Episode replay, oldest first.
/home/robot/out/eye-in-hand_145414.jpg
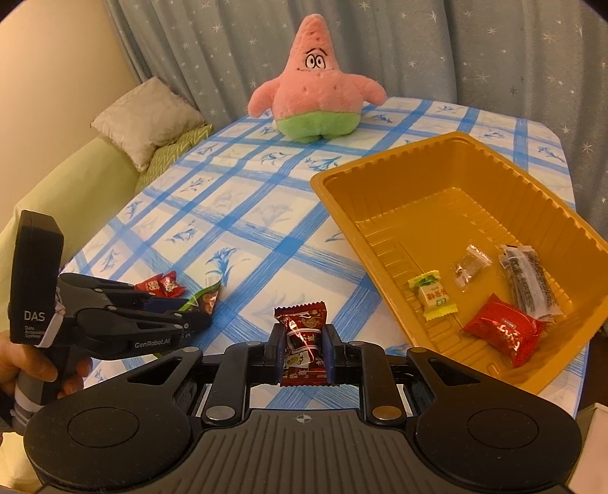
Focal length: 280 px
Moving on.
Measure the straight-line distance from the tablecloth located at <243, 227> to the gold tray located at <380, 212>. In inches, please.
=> In the real scene, the tablecloth located at <243, 227> and the gold tray located at <380, 212> are separated by 7.1 in, point to point.
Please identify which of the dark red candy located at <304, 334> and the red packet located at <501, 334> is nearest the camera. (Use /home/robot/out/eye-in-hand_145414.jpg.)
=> Comparing the dark red candy located at <304, 334> and the red packet located at <501, 334>, the smaller distance from the camera belongs to the dark red candy.
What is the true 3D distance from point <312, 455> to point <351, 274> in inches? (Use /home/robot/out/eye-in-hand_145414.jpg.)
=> The straight-line distance between point <312, 455> and point <351, 274> is 9.5 in.
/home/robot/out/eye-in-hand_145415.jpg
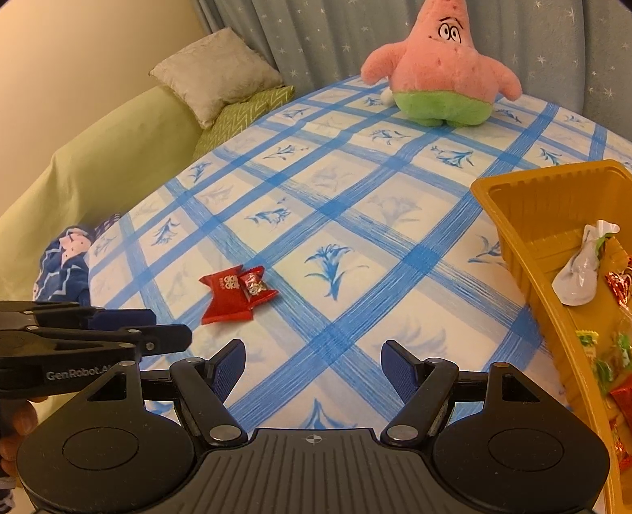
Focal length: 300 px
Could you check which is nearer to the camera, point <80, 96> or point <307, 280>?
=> Of the two, point <80, 96> and point <307, 280>, the one nearest the camera is point <307, 280>.
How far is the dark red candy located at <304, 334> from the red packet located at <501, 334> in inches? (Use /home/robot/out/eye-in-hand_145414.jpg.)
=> The dark red candy located at <304, 334> and the red packet located at <501, 334> sit about 5.9 in from each other.
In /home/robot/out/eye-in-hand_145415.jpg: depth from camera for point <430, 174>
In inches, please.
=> The picture puts point <430, 174> at a depth of 13.3 in.
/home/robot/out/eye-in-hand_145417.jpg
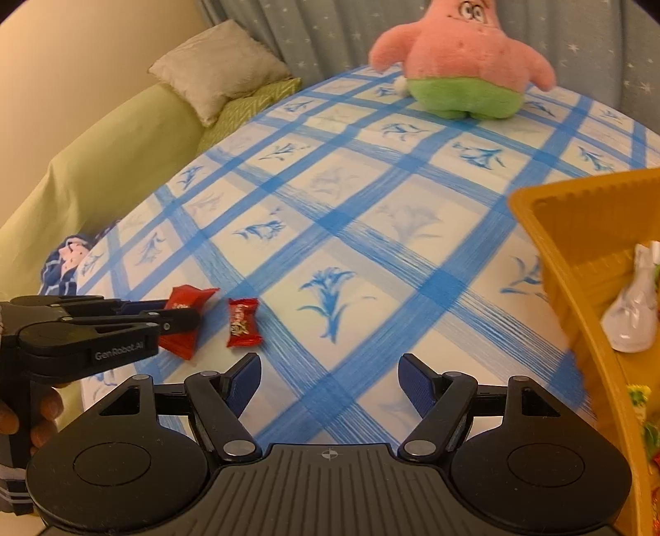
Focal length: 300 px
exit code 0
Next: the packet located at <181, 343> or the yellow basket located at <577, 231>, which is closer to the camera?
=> Between the packet located at <181, 343> and the yellow basket located at <577, 231>, the lens is nearest to the yellow basket.
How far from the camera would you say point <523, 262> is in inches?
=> From the viewpoint of this photo, point <523, 262> is 8.0 in away.
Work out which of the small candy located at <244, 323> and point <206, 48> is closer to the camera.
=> When the small candy located at <244, 323> and point <206, 48> are compared by distance to the camera, the closer is the small candy located at <244, 323>.
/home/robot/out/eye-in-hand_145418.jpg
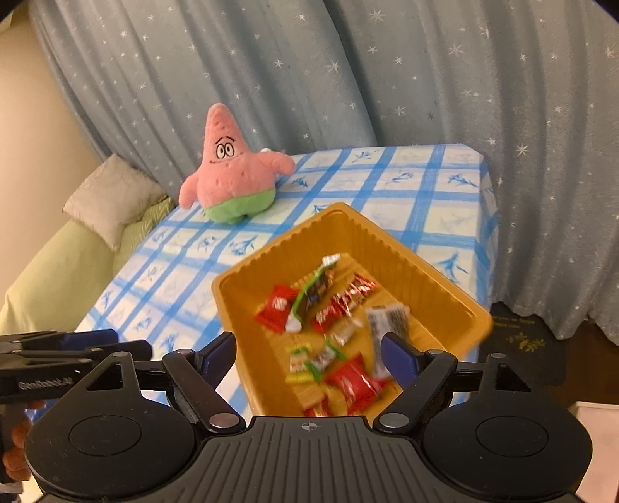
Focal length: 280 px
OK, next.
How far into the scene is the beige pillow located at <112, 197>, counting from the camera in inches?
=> The picture puts the beige pillow located at <112, 197> at a depth of 45.5 in.
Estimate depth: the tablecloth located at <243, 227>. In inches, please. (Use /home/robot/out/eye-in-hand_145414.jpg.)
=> Seen from the camera, the tablecloth located at <243, 227> lies at a depth of 14.9 in.
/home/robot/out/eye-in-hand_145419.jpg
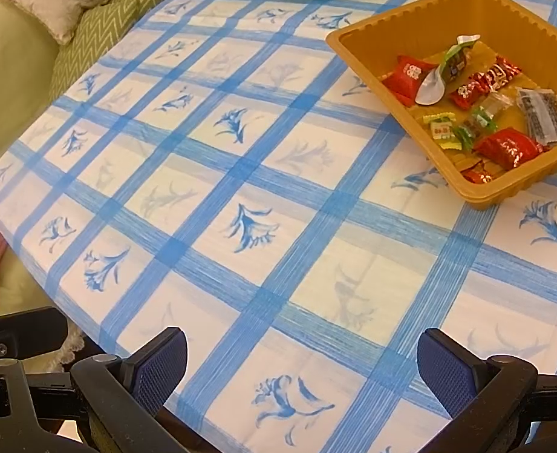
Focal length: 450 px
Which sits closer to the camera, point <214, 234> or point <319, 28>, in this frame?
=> Between point <214, 234> and point <319, 28>, the one more in the foreground is point <214, 234>.
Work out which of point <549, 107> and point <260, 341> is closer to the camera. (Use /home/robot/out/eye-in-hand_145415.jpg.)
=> In the comparison between point <549, 107> and point <260, 341>, the closer to the camera is point <260, 341>.
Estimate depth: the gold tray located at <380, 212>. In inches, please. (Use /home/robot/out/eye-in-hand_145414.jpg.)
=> The camera is separated from the gold tray located at <380, 212> by 12.5 in.
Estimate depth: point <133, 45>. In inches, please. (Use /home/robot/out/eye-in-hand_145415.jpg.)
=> Relative to the camera, point <133, 45> sits at a depth of 39.4 in.
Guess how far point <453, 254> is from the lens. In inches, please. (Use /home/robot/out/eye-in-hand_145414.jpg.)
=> Point <453, 254> is at a depth of 10.1 in.
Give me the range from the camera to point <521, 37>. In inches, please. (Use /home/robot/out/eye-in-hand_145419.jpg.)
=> The estimated depth of point <521, 37> from the camera is 16.0 in.
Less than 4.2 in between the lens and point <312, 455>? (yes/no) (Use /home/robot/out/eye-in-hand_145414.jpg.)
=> Yes.
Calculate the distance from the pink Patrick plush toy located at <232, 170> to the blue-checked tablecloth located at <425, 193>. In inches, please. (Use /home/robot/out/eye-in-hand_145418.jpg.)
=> A straight line from the pink Patrick plush toy located at <232, 170> to the blue-checked tablecloth located at <425, 193> would be 13.8 in long.
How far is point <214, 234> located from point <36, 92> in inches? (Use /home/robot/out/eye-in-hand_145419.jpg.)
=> The real-world distance between point <214, 234> and point <36, 92> is approximately 49.6 in.
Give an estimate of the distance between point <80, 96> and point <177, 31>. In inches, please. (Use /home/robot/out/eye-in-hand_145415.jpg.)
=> Measured point to point, point <80, 96> and point <177, 31> are 22.8 in apart.
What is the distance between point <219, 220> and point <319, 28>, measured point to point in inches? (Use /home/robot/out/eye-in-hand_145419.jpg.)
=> From point <219, 220> to point <319, 28> it is 13.0 in.
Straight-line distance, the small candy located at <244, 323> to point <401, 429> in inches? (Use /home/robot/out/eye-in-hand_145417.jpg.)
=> From the small candy located at <244, 323> to point <401, 429> it is 5.2 in.
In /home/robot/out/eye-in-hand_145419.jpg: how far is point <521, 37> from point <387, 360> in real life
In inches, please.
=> Point <521, 37> lies at a distance from point <387, 360> of about 14.3 in.
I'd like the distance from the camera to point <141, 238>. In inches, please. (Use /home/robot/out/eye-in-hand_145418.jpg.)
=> From the look of it, point <141, 238> is 41.5 in from the camera.
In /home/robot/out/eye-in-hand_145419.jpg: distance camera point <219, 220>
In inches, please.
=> The distance between the lens and point <219, 220> is 16.9 in.
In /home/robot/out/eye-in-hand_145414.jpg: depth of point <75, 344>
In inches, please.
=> The z-distance from the camera to point <75, 344> is 5.5 in.
